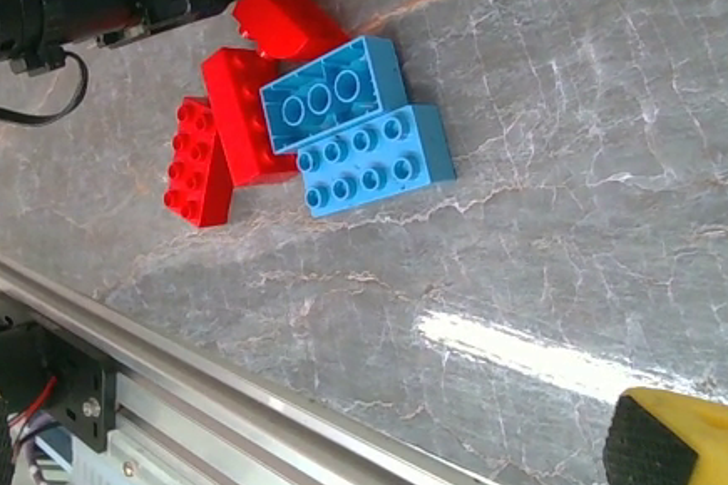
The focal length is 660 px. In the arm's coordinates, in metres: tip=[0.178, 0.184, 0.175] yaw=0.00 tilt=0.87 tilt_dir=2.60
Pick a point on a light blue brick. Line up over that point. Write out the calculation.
Light blue brick: at (352, 84)
Going straight down, the gripper lands at: (668, 262)
Offset right in the picture ≈ -0.117 m
Offset up in the picture ≈ 0.061 m
Picture right, in the arm's axes = (cos(yaw), sin(yaw)) = (cos(0.00), sin(0.00)) = (1.000, 0.000)
Picture up, in the arm's axes = (-sin(yaw), cos(yaw)) = (0.000, 1.000)
Move = offset right * picture right + offset up * picture up = -0.117 * (1.000, 0.000) + 0.061 * (0.000, 1.000) = (-0.117, 0.061) m
New position = tip + move = (0.178, 0.184) + (-0.117, 0.061) = (0.061, 0.245) m
Length of the move = sqrt((-0.117)^2 + 0.061^2) = 0.132 m
Lined up before the move (within 0.02 m)? 0.132 >= 0.02, so no
